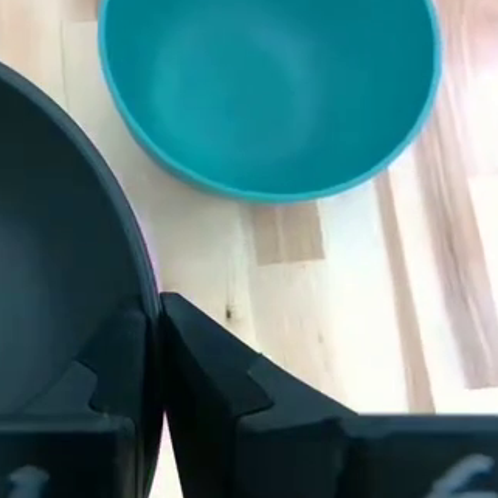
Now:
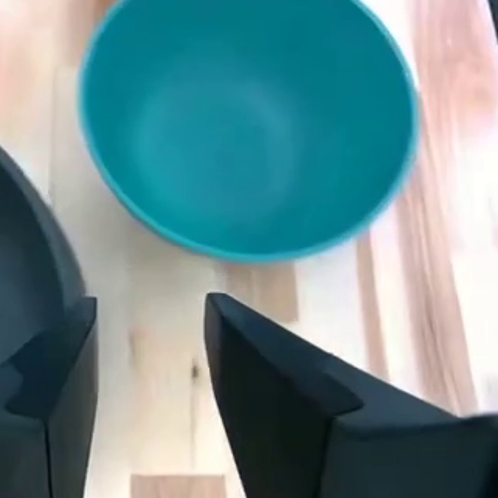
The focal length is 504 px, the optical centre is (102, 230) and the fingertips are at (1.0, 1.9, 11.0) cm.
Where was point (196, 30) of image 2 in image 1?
out of view
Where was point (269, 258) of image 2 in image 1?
[293, 198]
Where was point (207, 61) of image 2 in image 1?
out of view
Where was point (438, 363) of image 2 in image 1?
[460, 288]
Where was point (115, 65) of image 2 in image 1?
[133, 6]
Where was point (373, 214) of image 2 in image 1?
[395, 153]
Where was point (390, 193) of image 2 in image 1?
[412, 131]
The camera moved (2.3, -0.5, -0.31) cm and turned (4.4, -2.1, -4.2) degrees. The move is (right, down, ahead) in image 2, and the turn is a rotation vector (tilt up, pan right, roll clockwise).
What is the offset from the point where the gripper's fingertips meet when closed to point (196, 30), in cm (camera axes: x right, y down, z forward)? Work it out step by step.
Same point in image 1: out of view, so can't triangulate
Estimated depth ≈ 26.6 cm
Right of the camera = (x - centre x) × depth / focal length = (196 - 102) × 26.6 / 504 = 5.0 cm
Down from the camera = (y - centre y) × depth / focal length = (30 - 230) × 26.6 / 504 = -10.6 cm
Offset = (right, down, depth) - fingertips = (5.0, -10.6, 26.6) - (1.0, 1.9, 11.0) = (4.0, -12.5, 15.6) cm
Would closing now pinch that exact spot? no
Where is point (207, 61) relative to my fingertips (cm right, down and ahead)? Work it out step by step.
Same point in image 1: out of view, so can't triangulate
Estimated depth ≈ 27.8 cm
Right of the camera = (x - centre x) × depth / focal length = (207 - 102) × 27.8 / 504 = 5.8 cm
Down from the camera = (y - centre y) × depth / focal length = (61 - 230) × 27.8 / 504 = -9.3 cm
Offset = (right, down, depth) - fingertips = (5.8, -9.3, 27.8) - (1.0, 1.9, 11.0) = (4.8, -11.2, 16.8) cm
Would closing now pinch that exact spot? no
